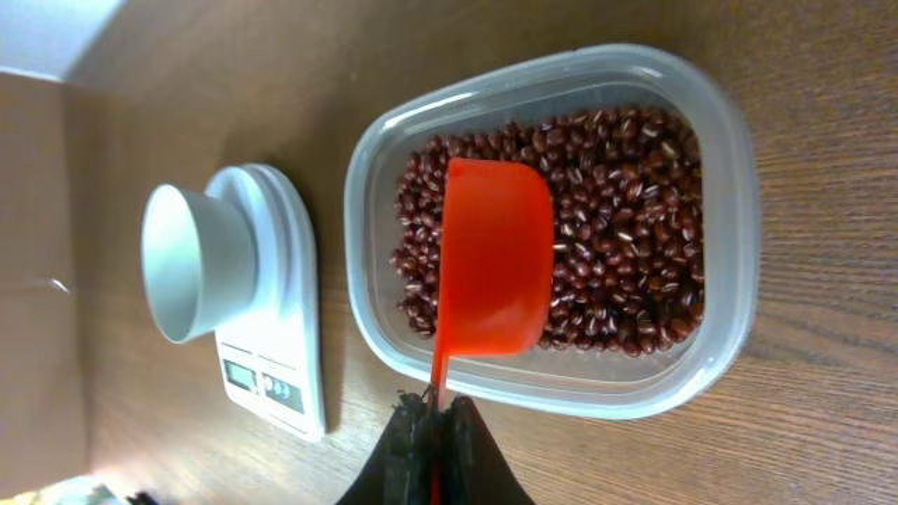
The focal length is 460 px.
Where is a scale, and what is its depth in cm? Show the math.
Pixel: (267, 341)
Endpoints: (256, 165), (274, 424)
Span in the image = √((274 - 256)² + (424 - 165)²) = 260 px
True span ≈ 22.1 cm
Distance = focal length × true span / span in the image = 460 × 22.1 / 260 = 39.1 cm
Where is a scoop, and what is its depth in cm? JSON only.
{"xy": [497, 251], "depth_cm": 10.2}
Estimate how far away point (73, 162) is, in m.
0.899
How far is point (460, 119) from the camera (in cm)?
18.6
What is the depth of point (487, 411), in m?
0.262
